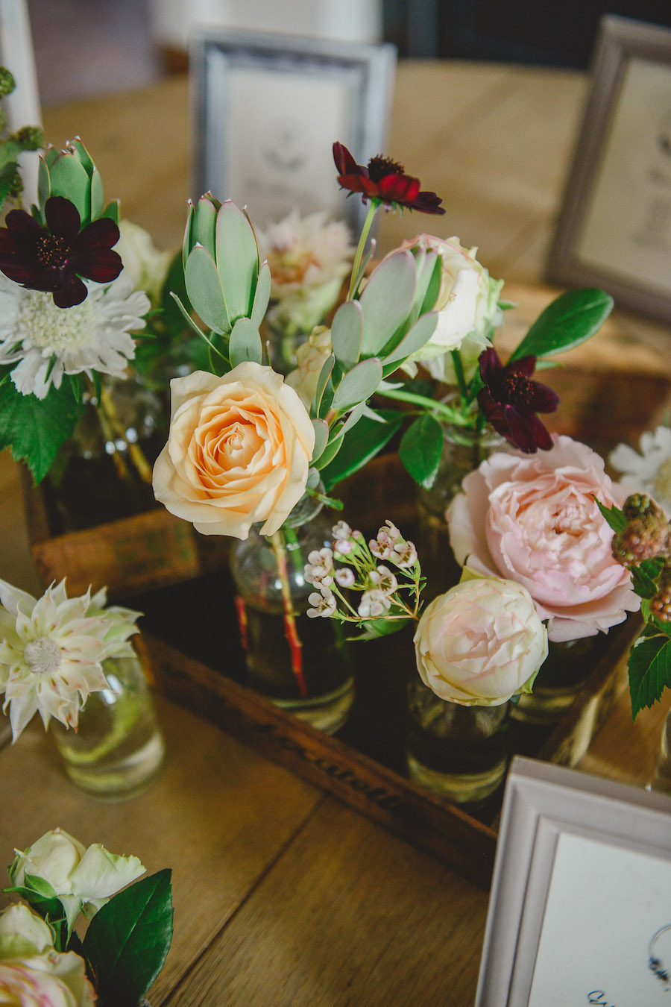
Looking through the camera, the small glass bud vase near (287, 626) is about 49.2 cm away.
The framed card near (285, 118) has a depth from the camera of 80.3 cm.
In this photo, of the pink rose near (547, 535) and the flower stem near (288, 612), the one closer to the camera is the pink rose.
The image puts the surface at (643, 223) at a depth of 74.4 cm.
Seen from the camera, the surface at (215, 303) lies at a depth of 39.1 cm.
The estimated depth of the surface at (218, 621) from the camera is 56.0 cm.
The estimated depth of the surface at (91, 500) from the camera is 59.4 cm.
